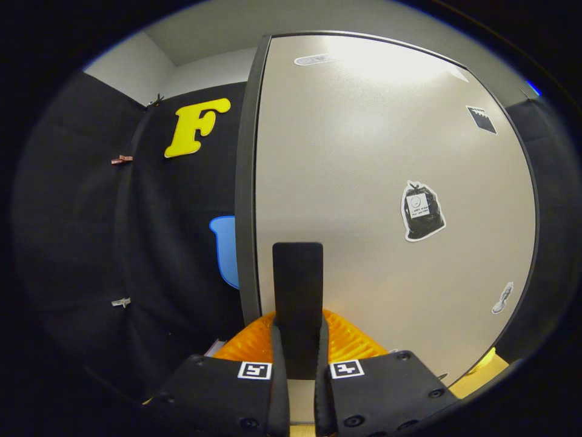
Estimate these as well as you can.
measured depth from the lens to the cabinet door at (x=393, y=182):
0.133 m
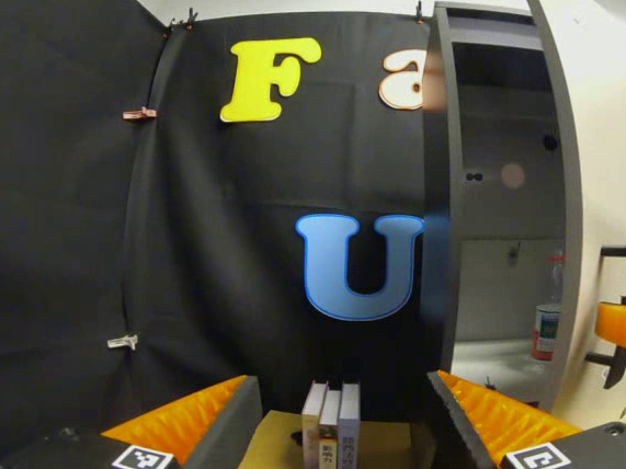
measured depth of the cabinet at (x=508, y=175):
0.621 m
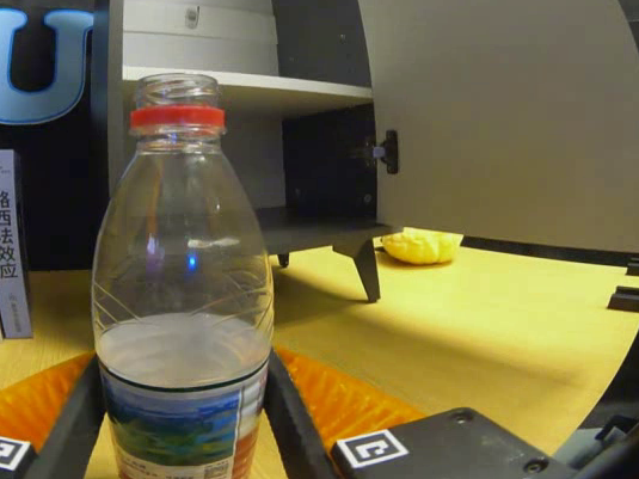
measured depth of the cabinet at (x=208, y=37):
0.588 m
